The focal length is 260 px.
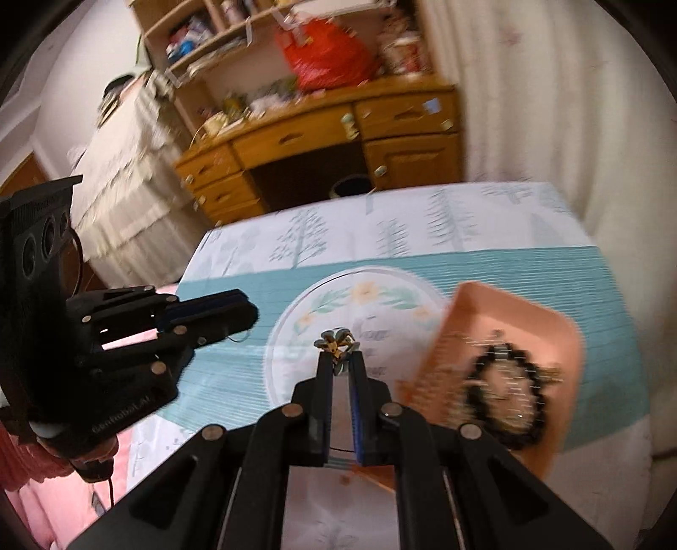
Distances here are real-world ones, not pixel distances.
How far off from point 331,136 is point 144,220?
3.394 ft

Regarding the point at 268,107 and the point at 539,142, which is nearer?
the point at 539,142

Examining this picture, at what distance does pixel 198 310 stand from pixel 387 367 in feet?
0.55

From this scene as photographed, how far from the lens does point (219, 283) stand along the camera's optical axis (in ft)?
1.21

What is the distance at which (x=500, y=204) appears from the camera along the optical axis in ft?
1.00

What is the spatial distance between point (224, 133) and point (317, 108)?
16.53 inches

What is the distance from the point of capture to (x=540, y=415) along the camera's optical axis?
0.477ft

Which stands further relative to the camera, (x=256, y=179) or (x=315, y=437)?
(x=256, y=179)

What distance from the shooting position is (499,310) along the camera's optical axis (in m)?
0.20

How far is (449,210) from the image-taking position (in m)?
0.32

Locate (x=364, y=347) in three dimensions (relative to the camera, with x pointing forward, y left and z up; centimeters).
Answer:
(24.6, -2.4, -5.4)

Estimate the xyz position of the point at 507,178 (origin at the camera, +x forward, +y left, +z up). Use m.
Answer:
(0.484, -0.404, 0.272)

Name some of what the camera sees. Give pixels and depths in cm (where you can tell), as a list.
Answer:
- small gold-and-silver cluster ornament [334, 342]: 13.6 cm
- salmon-pink rectangular plastic tray [473, 305]: 22.0 cm
- black beaded bracelet [503, 393]

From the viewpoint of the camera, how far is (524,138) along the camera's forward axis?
1.214 feet

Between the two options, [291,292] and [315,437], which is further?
[291,292]

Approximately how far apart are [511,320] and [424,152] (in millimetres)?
782

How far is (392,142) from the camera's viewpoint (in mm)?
772

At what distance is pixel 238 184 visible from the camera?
3.231ft
